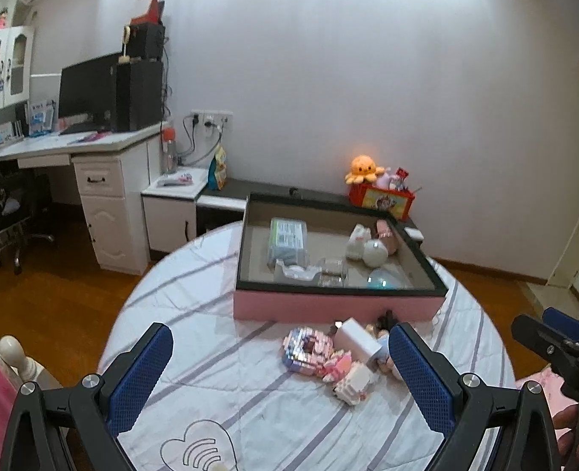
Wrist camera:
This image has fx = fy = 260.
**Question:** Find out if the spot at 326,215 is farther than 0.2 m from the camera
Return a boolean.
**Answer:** True

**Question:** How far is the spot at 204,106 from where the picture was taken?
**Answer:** Approximately 1.288 m.

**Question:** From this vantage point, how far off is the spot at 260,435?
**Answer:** Approximately 0.176 m.

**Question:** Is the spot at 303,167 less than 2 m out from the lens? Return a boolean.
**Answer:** True

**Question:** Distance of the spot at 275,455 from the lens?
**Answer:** Approximately 0.161 m.

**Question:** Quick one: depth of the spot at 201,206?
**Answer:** Approximately 1.201 m.

